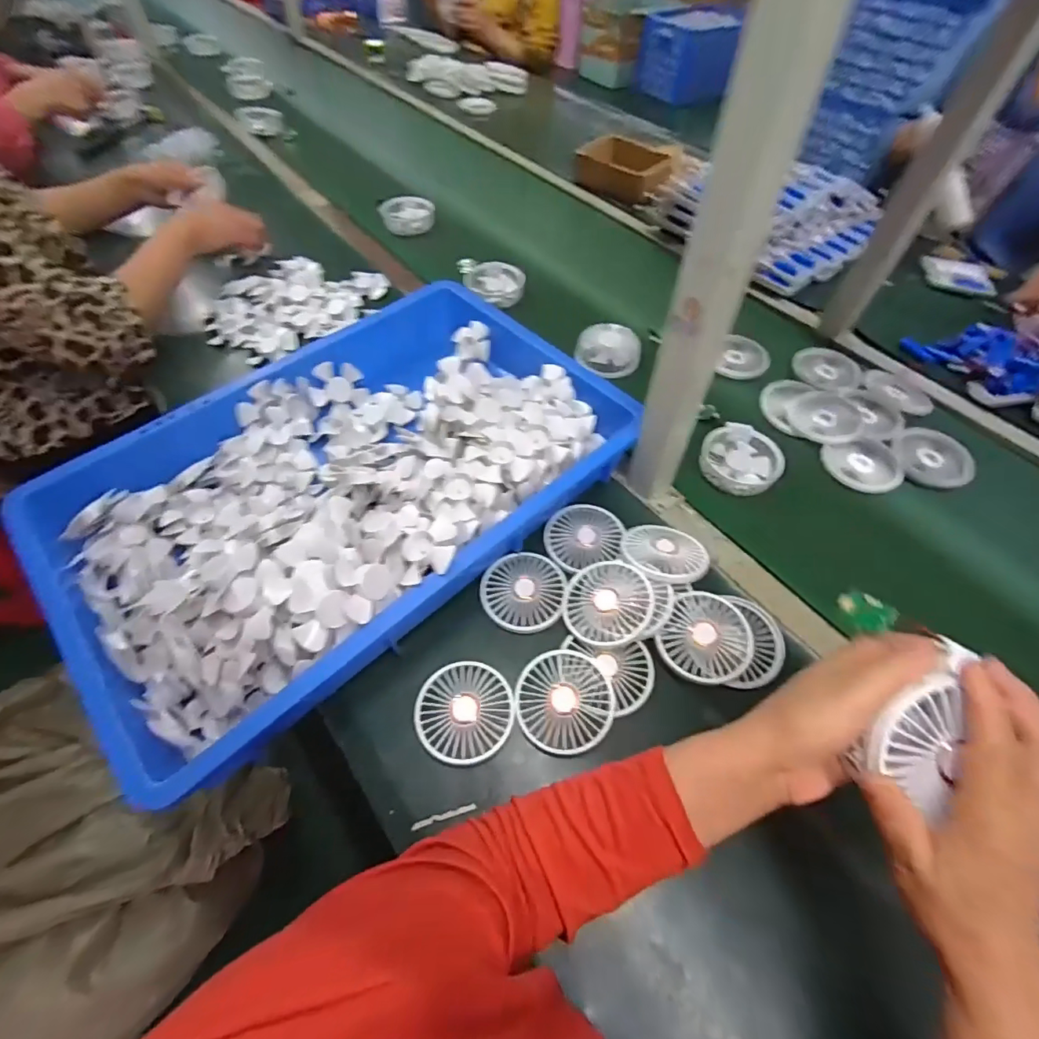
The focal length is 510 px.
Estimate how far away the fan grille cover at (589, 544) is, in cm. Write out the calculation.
Edge pixels: (543, 530), (625, 530)
Physical size ~ 9.1 cm
Size in the image = 625 - 543 = 82 px
Depth = focal length * physical size / size in the image = 510 * 9.1 / 82 = 56.6 cm
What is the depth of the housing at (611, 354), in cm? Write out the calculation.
Edge pixels: (574, 351), (641, 351)
Physical size ~ 9.9 cm
Size in the image = 641 - 574 = 67 px
Depth = focal length * physical size / size in the image = 510 * 9.9 / 67 = 75.4 cm
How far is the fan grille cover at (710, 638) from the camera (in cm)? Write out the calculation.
Edge pixels: (653, 638), (753, 638)
Physical size ~ 9.5 cm
Size in the image = 753 - 653 = 100 px
Depth = focal length * physical size / size in the image = 510 * 9.5 / 100 = 48.5 cm
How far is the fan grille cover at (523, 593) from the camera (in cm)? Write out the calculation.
Edge pixels: (479, 591), (565, 591)
Physical size ~ 9.1 cm
Size in the image = 565 - 479 = 86 px
Depth = focal length * physical size / size in the image = 510 * 9.1 / 86 = 54.0 cm
